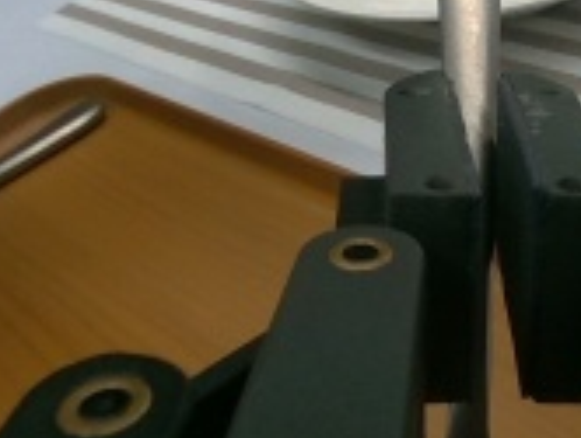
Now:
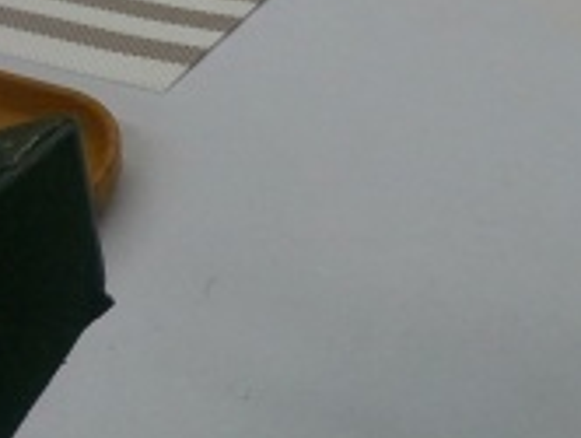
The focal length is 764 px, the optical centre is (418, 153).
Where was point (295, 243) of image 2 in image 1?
out of view
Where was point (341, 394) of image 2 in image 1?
out of view
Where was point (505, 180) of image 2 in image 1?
out of view
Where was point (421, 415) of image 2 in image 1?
out of view
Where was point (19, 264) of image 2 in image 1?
on the gripper
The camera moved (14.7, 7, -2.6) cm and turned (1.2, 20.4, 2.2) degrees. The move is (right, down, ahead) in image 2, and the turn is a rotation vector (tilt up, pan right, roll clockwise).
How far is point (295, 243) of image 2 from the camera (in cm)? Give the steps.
Same point in image 1: out of view, so can't triangulate
Depth ~ 18.9 cm
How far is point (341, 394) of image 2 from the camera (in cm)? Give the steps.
Same point in image 1: out of view, so can't triangulate
Depth ~ 15.6 cm
